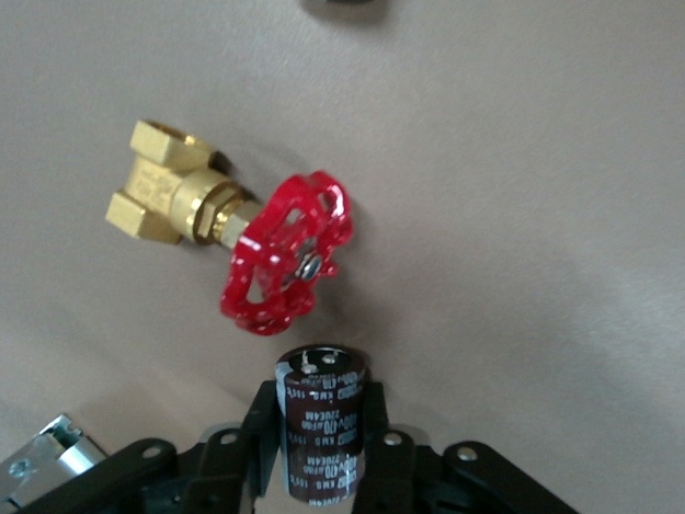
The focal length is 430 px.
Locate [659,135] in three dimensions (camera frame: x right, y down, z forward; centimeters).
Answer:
(10.0, -3.8, 13.2)

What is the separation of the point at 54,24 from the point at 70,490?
0.145m

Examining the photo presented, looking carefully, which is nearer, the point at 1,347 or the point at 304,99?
the point at 304,99

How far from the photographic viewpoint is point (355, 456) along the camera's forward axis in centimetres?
14.3

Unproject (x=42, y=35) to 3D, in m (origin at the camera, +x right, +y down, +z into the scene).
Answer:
(-0.102, -0.075, 0.146)

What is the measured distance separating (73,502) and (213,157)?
0.103 m

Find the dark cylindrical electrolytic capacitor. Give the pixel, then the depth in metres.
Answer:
(321, 422), 0.134 metres

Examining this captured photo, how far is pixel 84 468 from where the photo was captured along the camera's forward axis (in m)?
0.173

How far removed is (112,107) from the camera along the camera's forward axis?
0.486ft

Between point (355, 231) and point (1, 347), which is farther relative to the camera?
point (1, 347)

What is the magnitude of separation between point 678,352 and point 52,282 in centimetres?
23.2

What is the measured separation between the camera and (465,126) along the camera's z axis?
13.8 cm

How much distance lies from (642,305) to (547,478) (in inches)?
2.94

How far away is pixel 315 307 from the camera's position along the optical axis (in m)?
0.155

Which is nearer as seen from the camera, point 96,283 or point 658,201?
point 658,201

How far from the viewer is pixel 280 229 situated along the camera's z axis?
10.6cm

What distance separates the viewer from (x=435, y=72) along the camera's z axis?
135 mm

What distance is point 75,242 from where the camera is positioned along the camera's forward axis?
0.160m
